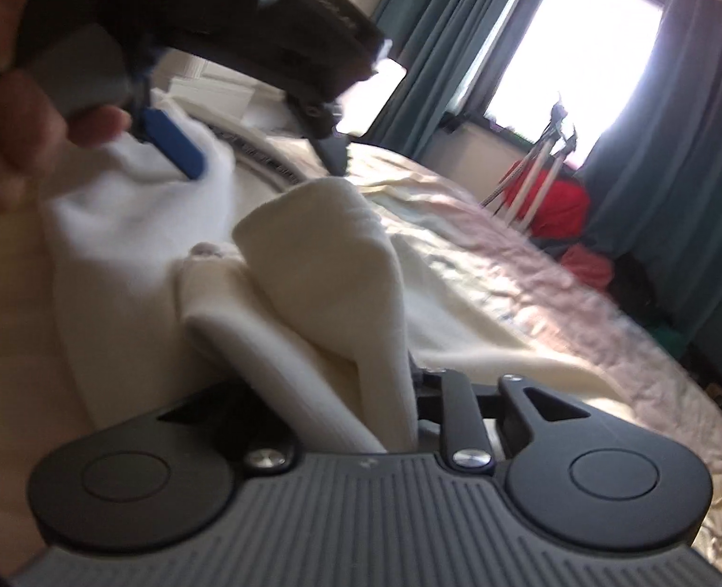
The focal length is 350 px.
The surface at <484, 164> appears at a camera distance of 1.69 meters.
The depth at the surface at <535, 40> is 1.40 meters.
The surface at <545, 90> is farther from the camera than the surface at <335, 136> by 1.33 meters.
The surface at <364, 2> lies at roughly 1.59 meters from the camera.
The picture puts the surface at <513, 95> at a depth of 1.59 meters.
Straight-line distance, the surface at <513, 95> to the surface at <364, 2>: 1.06 meters.
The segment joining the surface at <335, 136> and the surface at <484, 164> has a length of 1.79 meters.
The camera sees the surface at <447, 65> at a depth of 1.55 meters.
